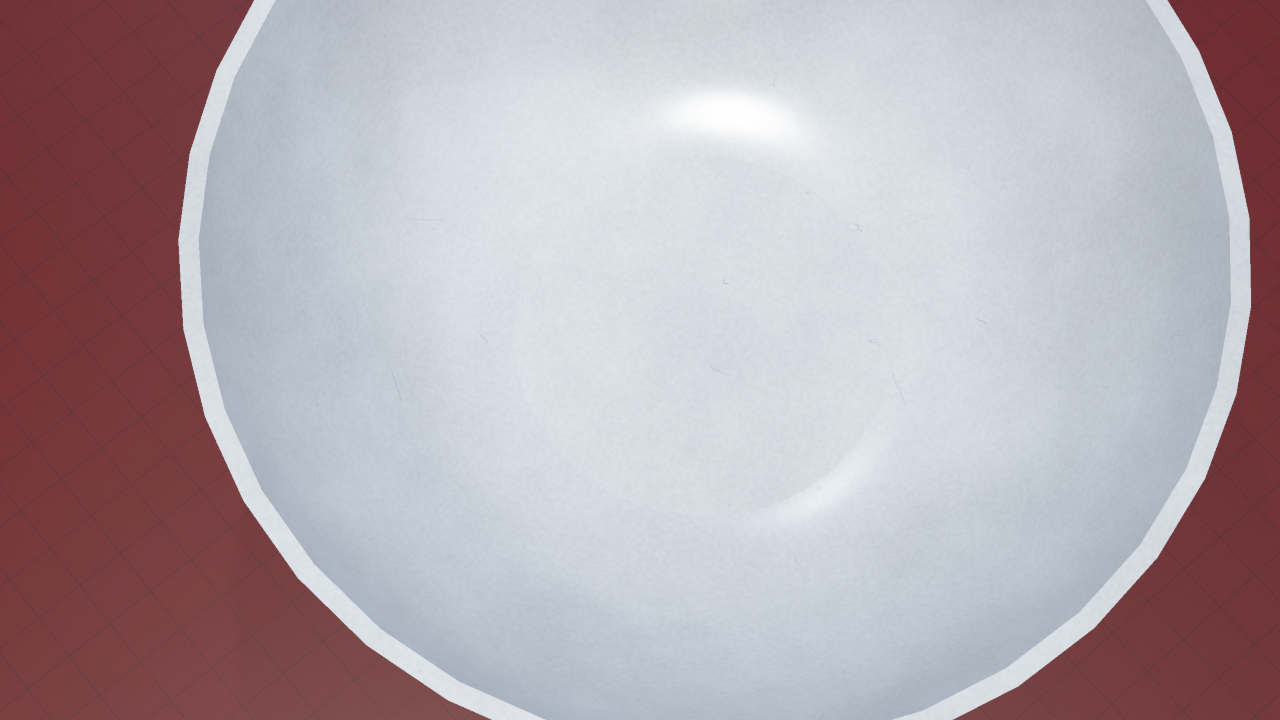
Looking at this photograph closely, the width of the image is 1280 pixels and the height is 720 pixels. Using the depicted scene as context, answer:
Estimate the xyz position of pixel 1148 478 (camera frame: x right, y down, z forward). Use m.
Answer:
(0.076, 0.018, 0.329)

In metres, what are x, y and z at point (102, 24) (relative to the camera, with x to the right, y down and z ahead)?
(-0.097, -0.061, 0.397)

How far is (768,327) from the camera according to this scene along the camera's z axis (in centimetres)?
37.8

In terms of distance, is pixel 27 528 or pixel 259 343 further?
pixel 27 528

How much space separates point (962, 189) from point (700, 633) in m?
0.09

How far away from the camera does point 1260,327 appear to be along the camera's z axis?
38.3 centimetres

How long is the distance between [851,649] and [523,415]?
70 millimetres

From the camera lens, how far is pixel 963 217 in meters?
0.38

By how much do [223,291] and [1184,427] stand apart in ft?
0.48

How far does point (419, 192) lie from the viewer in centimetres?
37.4

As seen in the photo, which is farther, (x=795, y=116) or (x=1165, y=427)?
(x=795, y=116)

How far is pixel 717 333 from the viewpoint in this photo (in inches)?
14.85

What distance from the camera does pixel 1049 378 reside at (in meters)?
0.36

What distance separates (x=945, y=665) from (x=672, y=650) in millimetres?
45

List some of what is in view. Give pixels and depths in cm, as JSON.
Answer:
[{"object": "bowl", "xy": [716, 336], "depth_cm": 37.7}]

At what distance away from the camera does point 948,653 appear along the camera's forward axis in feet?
1.08

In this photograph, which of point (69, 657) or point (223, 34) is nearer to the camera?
point (69, 657)

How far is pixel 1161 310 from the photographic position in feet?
1.13
